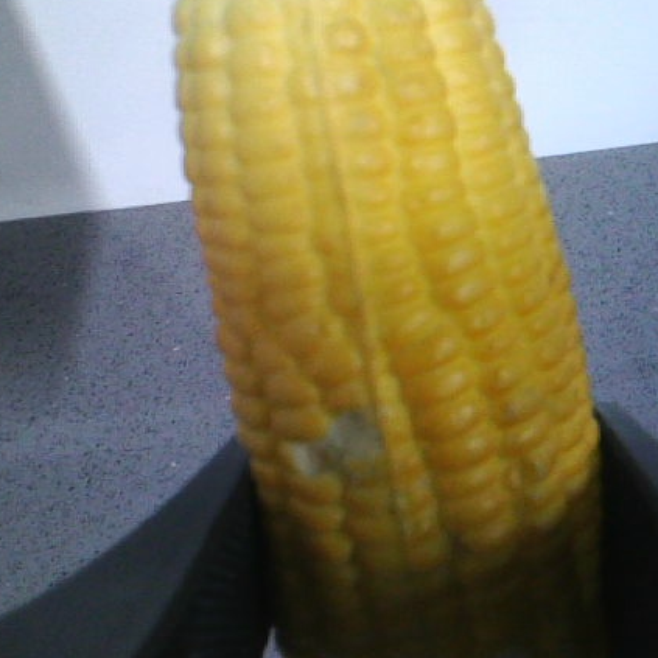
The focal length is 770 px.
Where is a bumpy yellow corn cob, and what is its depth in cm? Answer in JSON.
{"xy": [399, 335], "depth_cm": 8.7}
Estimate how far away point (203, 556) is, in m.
0.081
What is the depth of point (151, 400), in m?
0.500
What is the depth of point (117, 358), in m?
0.523
